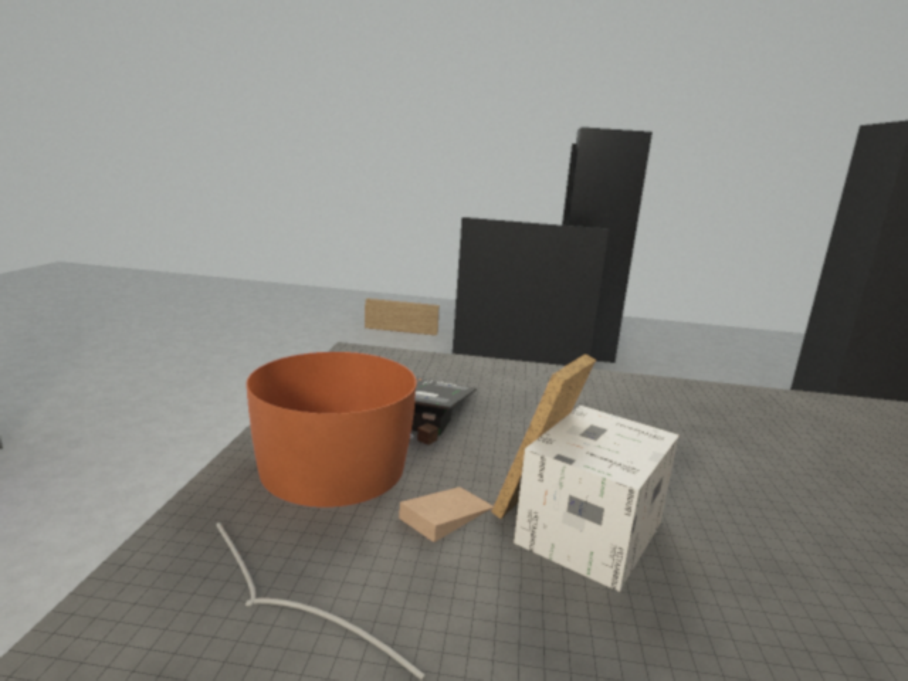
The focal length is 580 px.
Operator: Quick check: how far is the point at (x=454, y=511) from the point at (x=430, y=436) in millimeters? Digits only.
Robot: 161
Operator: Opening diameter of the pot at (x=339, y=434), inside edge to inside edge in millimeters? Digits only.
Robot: 181
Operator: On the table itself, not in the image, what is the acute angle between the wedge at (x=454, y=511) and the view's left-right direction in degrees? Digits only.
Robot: 46
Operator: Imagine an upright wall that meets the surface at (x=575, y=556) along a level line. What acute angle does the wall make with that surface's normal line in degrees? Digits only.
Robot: 90
